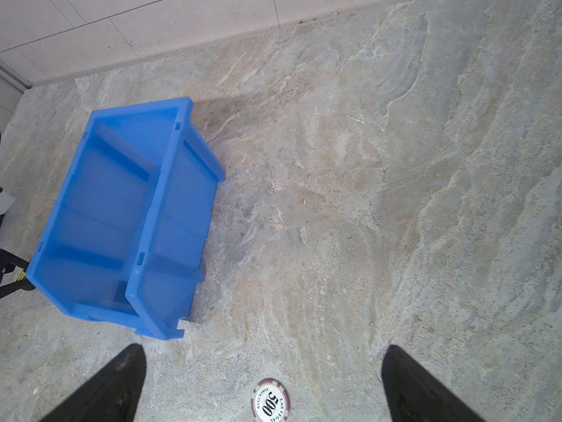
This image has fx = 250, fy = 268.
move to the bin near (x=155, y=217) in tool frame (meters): left 0.106; down 0.027; forward 0.147
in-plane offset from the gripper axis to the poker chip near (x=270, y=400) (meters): right 0.006; down 0.190
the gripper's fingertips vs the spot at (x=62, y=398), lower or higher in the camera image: higher
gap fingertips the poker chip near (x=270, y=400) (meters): 0.207
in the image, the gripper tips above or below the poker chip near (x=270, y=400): above
